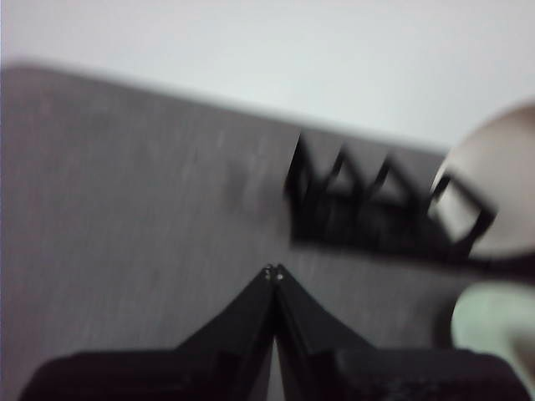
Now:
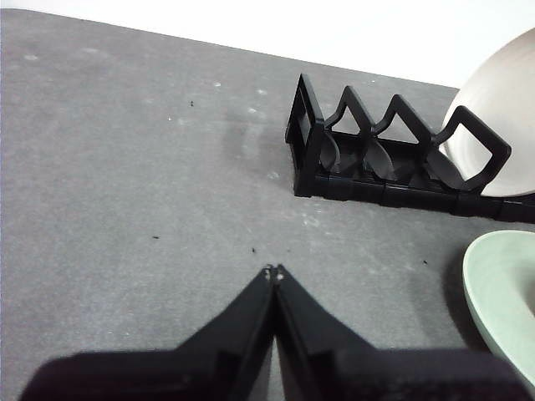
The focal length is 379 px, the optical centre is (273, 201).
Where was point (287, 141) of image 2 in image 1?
[285, 193]
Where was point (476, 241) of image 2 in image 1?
[466, 297]
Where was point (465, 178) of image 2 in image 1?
[453, 235]
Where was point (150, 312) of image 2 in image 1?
hidden
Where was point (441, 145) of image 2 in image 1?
[431, 204]
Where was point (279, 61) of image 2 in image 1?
[279, 119]
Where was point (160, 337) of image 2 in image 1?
hidden
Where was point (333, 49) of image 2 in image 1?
[330, 111]
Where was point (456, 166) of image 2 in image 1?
[445, 224]
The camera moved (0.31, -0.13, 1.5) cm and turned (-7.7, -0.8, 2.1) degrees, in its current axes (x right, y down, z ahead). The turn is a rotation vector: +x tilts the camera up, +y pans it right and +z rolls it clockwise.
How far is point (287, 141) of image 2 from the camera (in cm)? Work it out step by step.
Match in image 1: (285, 193)
Lens distortion: small
With the camera's turn undone = (285, 193) rotated by (7.7, 0.8, -2.1) degrees = (289, 141)
Parallax in x = 289 − 287 = 2 px, too small to triangulate
Depth by eye ≈ 43.8 cm
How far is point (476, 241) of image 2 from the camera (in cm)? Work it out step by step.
Match in image 1: (466, 297)
Lens distortion: small
With the camera's turn undone = (466, 297) rotated by (7.7, 0.8, -2.1) degrees = (471, 238)
Parallax in x = 471 − 476 = -5 px, too small to triangulate
Depth by eye ≈ 31.4 cm
